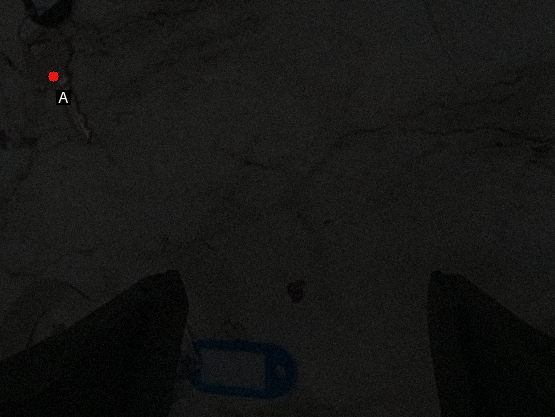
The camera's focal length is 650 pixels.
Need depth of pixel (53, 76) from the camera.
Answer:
27.5 centimetres.
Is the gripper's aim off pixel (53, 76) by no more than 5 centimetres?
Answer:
No.
